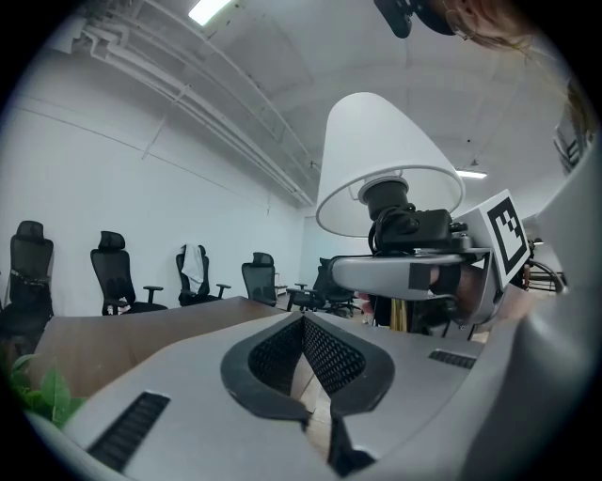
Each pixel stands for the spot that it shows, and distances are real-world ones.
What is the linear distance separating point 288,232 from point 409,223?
381.0 centimetres

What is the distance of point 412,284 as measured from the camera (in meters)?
0.100

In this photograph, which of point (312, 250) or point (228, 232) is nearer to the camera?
point (228, 232)

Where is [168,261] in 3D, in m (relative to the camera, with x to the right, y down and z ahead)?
(-1.635, 0.231, 1.396)

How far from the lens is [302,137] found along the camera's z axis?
280.9cm

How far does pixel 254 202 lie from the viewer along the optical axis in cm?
275.8

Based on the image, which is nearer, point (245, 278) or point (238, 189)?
point (245, 278)

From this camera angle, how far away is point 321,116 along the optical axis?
218.0 centimetres

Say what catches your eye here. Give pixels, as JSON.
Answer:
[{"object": "shade", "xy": [376, 150]}]

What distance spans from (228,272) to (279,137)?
2.726 meters

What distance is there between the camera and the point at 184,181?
1.542 metres

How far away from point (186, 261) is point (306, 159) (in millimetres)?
3342

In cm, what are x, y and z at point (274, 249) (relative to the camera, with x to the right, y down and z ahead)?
(-61.5, 15.0, 332.5)

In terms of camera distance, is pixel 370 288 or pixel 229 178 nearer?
pixel 370 288

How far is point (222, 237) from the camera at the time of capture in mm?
2130

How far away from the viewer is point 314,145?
3000mm

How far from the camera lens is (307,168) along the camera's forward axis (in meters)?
3.469

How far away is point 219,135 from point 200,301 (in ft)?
7.596
